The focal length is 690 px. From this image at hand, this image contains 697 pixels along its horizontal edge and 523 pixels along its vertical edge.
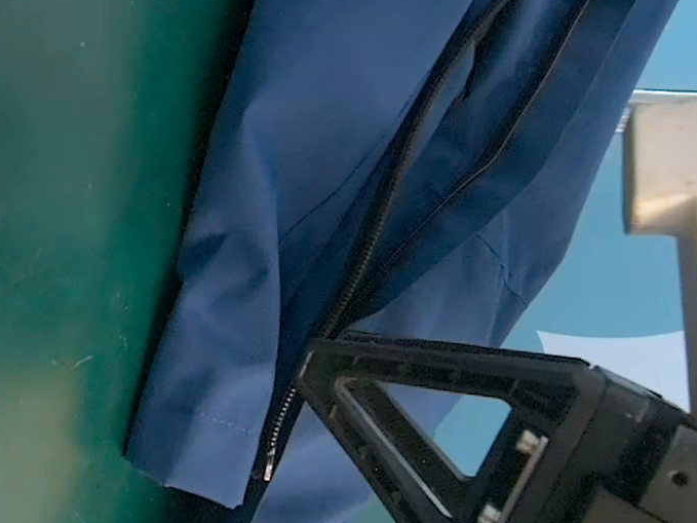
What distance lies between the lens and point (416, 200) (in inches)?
11.85

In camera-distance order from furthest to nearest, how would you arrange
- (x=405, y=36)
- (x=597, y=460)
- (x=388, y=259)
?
(x=388, y=259), (x=405, y=36), (x=597, y=460)

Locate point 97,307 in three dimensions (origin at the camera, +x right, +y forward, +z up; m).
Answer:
(-0.071, 0.183, -0.013)

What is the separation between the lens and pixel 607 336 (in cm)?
79.9

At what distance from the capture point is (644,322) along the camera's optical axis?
798 mm

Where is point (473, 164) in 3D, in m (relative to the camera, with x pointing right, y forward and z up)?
(0.049, 0.326, 0.038)

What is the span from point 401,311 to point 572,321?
56.0 cm

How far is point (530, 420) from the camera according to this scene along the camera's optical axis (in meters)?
0.21

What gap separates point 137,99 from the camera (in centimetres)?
18.5

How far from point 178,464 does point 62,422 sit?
41 mm

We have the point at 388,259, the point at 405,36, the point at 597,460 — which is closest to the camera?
the point at 597,460

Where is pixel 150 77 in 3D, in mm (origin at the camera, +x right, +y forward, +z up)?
(-57, 190, 49)

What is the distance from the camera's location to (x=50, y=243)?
0.528 feet

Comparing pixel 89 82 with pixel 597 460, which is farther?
pixel 597 460

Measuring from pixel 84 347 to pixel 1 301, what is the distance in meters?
0.04

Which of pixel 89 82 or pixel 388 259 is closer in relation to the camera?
pixel 89 82

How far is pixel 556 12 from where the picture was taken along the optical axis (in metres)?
0.36

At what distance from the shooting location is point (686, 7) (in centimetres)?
72.4

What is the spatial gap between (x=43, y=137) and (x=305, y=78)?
89mm

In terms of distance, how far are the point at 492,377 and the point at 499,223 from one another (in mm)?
147

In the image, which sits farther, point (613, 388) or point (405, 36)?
point (405, 36)

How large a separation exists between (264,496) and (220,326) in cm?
6.2

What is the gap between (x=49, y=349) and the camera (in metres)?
0.17
